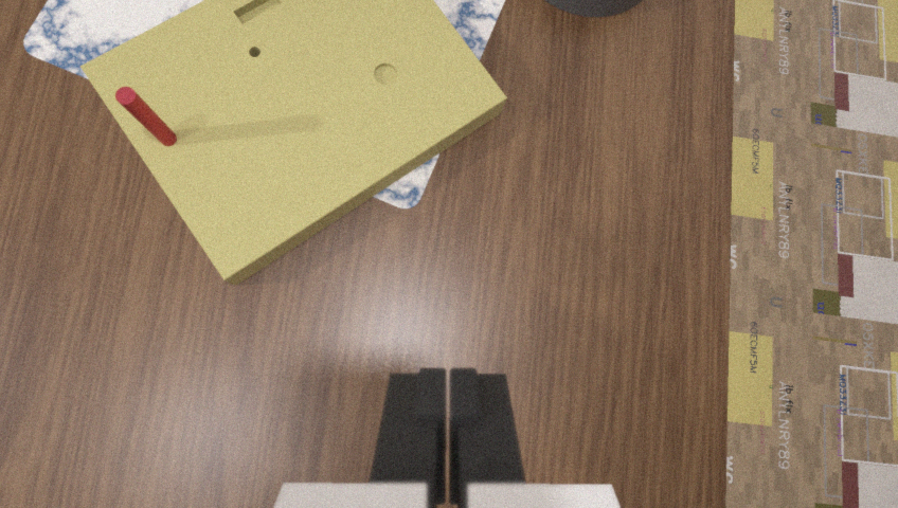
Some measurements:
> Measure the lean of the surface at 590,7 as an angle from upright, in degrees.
0
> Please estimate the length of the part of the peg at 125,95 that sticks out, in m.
0.051
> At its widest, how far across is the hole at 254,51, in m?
0.006
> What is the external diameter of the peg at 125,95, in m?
0.009
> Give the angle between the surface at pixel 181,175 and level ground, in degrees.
0
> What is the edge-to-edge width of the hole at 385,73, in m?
0.013
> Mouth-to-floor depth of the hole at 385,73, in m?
0.003
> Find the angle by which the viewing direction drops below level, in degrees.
78
